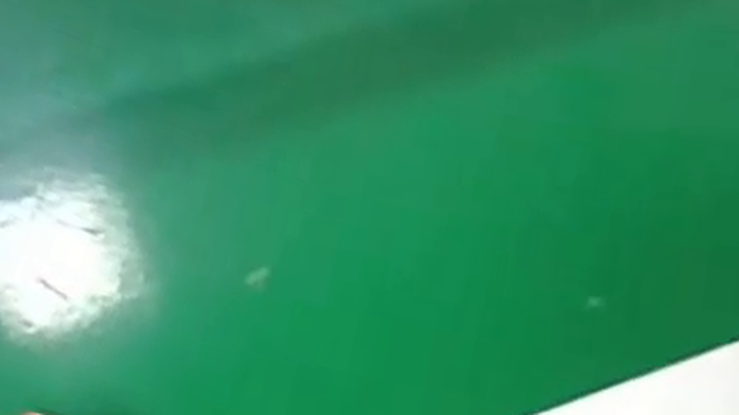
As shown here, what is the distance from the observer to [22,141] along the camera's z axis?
1.712ft

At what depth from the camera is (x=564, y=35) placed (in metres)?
0.547

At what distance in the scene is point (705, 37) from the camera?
21.07 inches

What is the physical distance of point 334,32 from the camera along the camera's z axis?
55.2cm

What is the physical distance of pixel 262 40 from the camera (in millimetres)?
547

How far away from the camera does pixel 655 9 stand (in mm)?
549

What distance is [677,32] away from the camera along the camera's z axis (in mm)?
539
